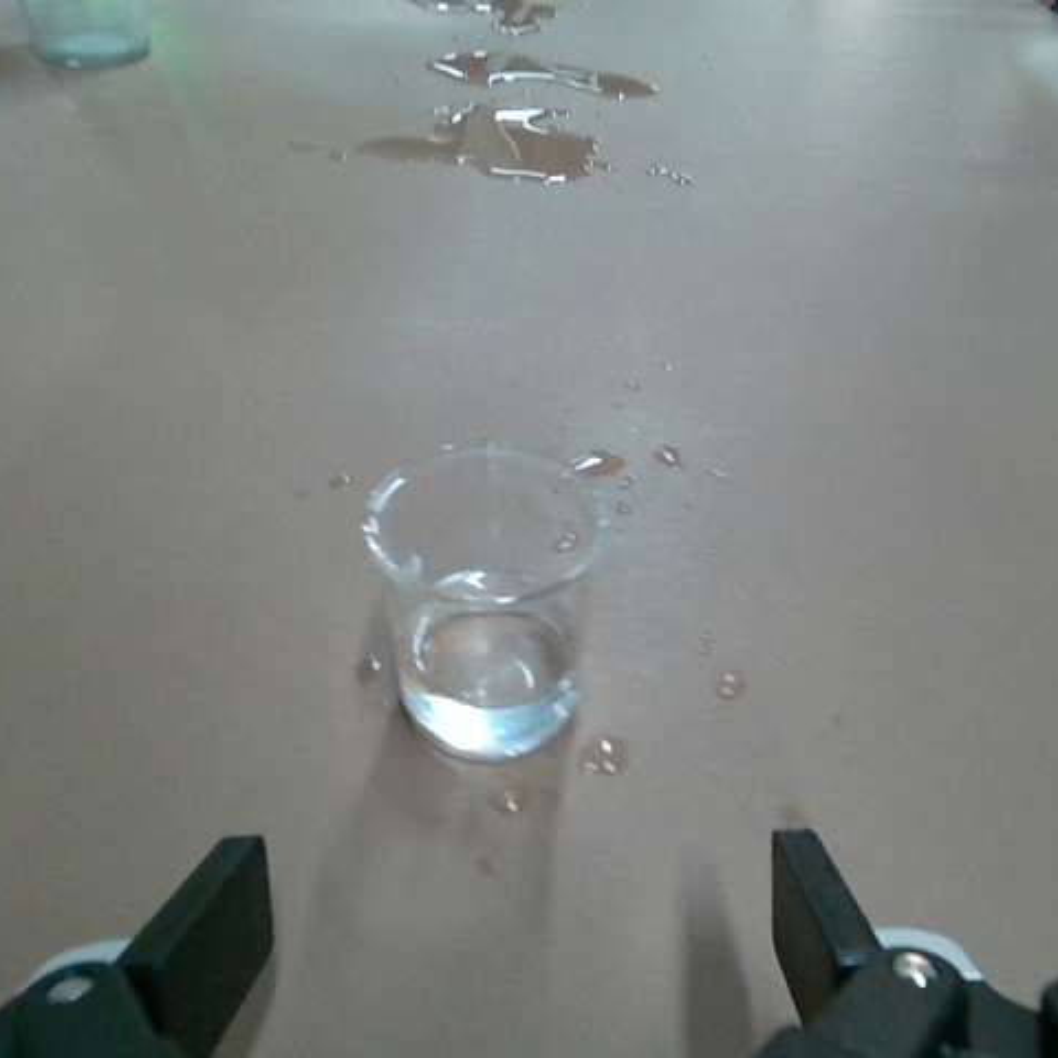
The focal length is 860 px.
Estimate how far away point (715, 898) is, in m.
0.187
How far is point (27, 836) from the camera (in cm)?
18.6
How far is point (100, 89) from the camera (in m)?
0.526
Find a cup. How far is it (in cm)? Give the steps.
Location: (483, 534)
Endpoints: (387, 588), (584, 618)
Apparent size = √((584 - 387)² + (618 - 588)²) = 199 px
Real size ≈ 5.6 cm
Distance = focal length × real size / apparent size = 860 × 5.6 / 199 = 24.2 cm
